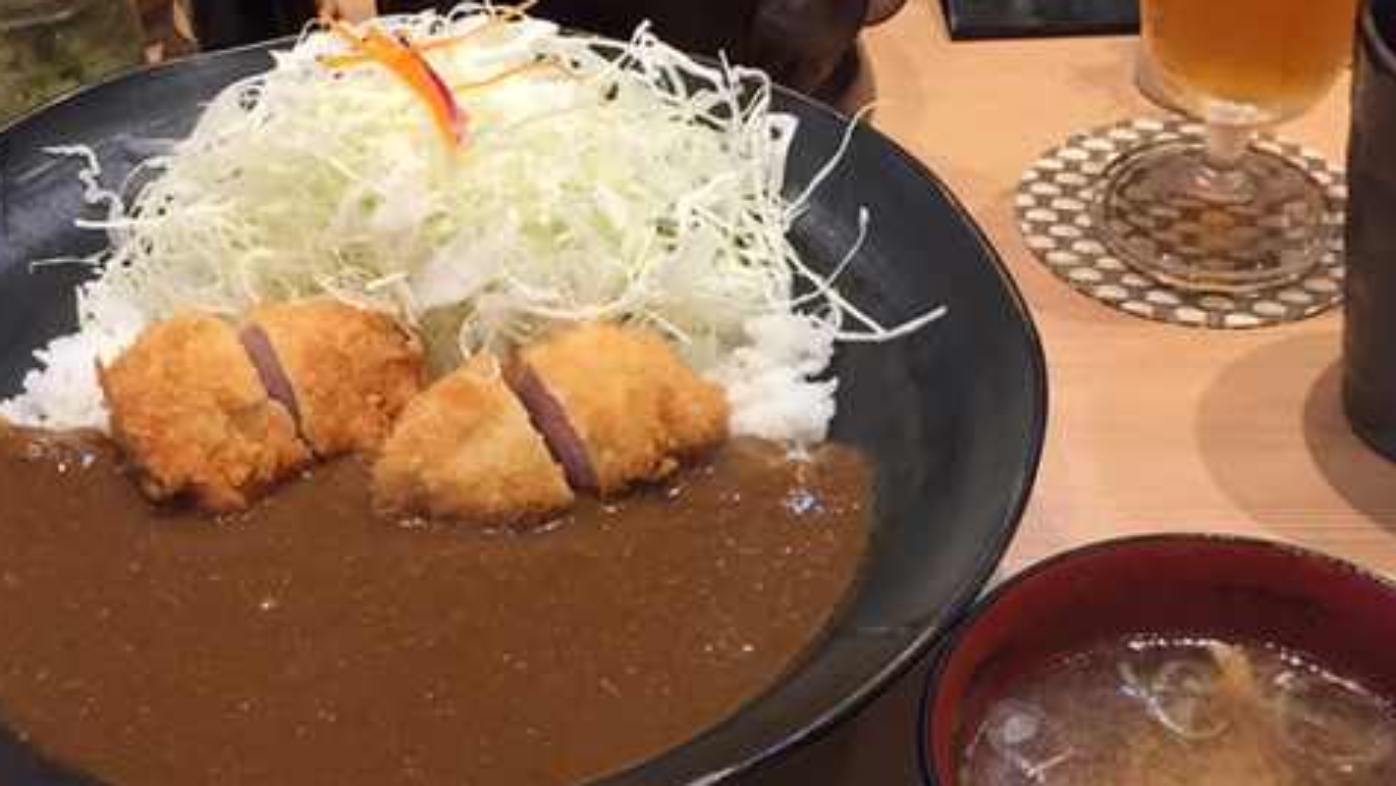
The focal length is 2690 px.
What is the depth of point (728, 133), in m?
0.669
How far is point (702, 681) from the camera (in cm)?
55.7
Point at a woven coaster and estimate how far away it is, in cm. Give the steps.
Location: (1126, 284)
Opposite edges: (1017, 198), (1344, 278)
Apparent size = √((1344 - 1017)² + (278 - 198)²) = 337 px
Real size ≈ 8.7 cm
Distance from the camera = focal length × real size / apparent size = 2690 × 8.7 / 337 = 69.4 cm
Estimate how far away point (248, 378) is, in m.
0.613
